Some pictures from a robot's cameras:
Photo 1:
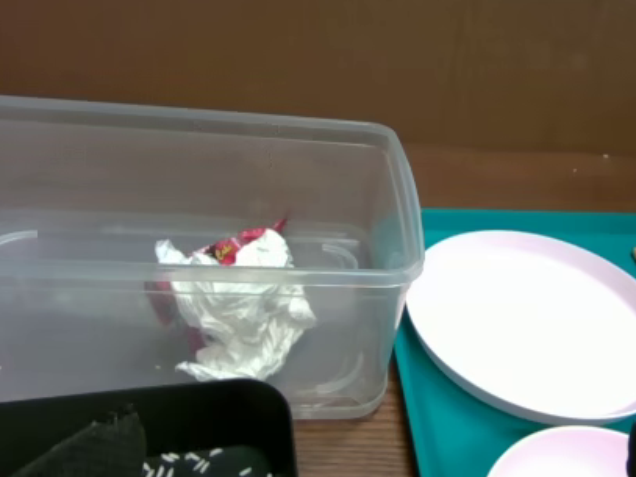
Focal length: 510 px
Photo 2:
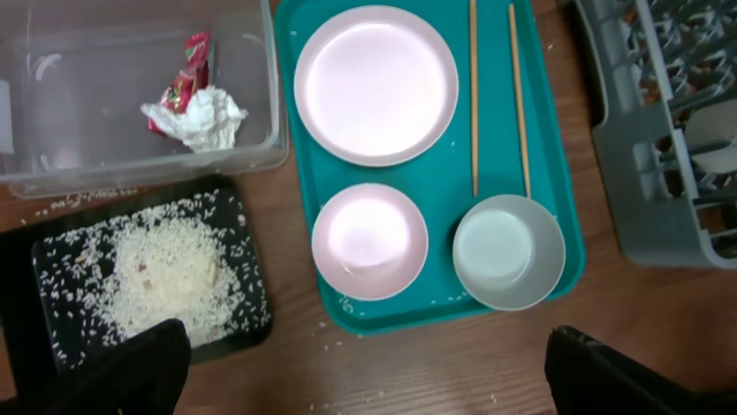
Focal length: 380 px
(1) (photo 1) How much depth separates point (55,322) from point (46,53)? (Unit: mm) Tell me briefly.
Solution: By about 337 mm.
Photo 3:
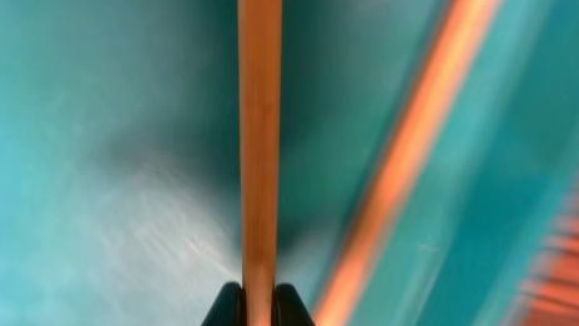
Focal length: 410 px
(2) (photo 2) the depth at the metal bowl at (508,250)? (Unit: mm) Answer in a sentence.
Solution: It's roughly 432 mm from the lens.
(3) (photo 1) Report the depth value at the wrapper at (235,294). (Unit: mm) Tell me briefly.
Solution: 233 mm, roughly.
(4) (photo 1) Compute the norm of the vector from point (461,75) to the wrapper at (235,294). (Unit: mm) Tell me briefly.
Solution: Roughly 445 mm.
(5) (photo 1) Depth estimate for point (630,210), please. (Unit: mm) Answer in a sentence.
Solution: I'd estimate 496 mm.
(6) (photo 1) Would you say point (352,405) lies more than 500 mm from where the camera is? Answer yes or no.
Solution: No.
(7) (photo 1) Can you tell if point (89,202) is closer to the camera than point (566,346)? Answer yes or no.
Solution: No.
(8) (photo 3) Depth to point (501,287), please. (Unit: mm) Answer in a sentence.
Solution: The camera is 113 mm from point (501,287).
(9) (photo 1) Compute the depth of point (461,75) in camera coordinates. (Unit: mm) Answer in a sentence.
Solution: It's roughly 569 mm from the lens.
